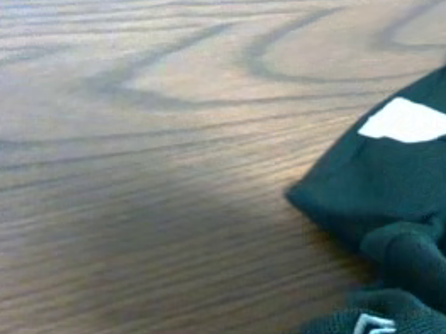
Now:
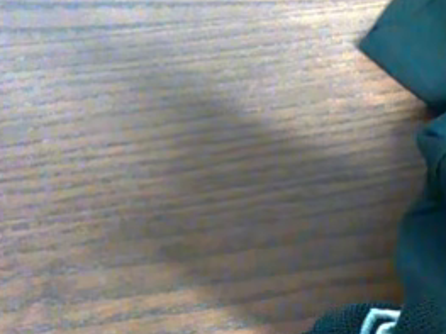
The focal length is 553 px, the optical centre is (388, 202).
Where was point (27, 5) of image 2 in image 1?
out of view
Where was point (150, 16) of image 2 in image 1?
[43, 174]
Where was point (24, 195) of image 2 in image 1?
out of view
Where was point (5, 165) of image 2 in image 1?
out of view
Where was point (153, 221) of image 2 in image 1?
out of view
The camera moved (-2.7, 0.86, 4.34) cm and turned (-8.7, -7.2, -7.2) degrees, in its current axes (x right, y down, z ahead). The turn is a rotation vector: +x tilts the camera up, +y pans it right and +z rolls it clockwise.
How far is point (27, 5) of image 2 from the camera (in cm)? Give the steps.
Same point in image 1: out of view, so can't triangulate
Estimated depth ≈ 25.5 cm
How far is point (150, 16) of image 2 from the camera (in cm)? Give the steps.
Same point in image 1: (43, 174)
Lens distortion: small
Without the rotation = (43, 174) rotated by (8.7, 7.2, 7.2) degrees = (137, 56)
Disparity in y = 56 − 16 = 40 px
Pixels from centre = 56 − 202 = -146 px
Depth = (focal length × move down − pixels from centre × move ahead) ÷ disparity = (553 × 0.86 − (-146) × 4.34) ÷ 40 = (475.58 − (-633.64)) ÷ 40 = 1109.22 ÷ 40 = 27.7 cm
